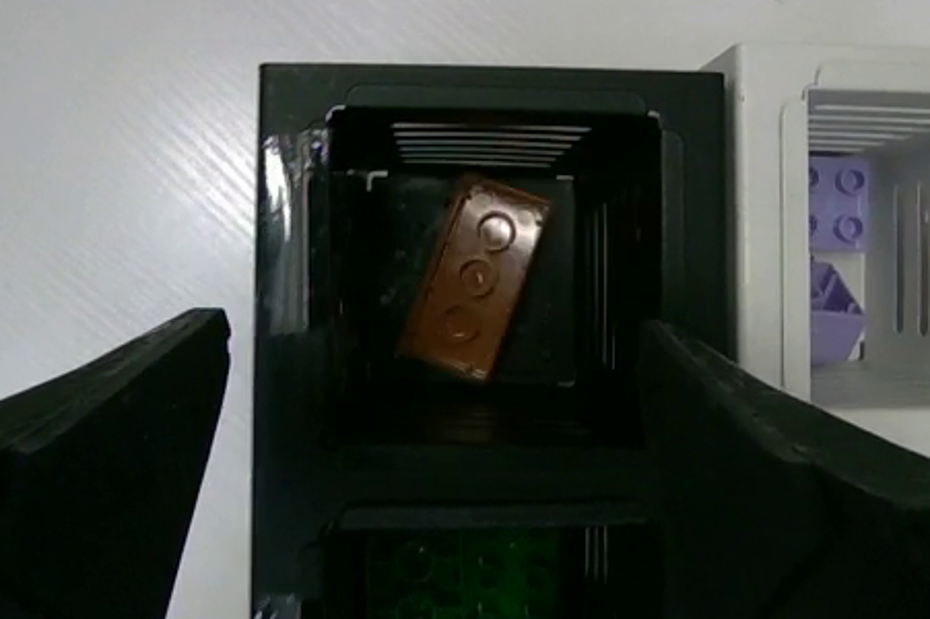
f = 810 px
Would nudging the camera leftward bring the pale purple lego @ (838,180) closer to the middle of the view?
No.
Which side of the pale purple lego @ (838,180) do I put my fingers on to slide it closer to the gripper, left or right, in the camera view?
Right.
